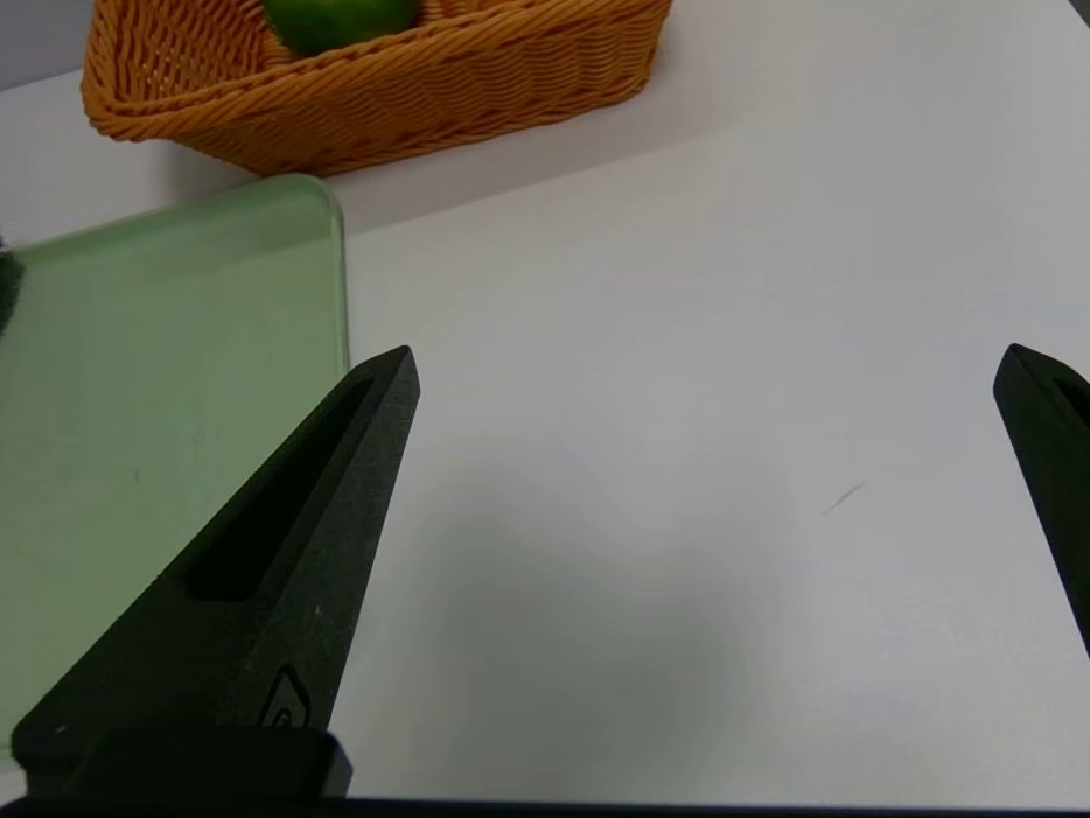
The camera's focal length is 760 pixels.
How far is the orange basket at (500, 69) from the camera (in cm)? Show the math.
Actual span ≈ 26.7 cm
Edge pixels: (83, 76), (647, 76)
Span in the image = 647 − 83 = 564 px
Distance = focal length × actual span ÷ span in the image = 760 × 26.7 ÷ 564 = 36.0 cm
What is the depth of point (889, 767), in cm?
25.6
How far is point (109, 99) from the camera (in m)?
0.338
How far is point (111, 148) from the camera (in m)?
0.457
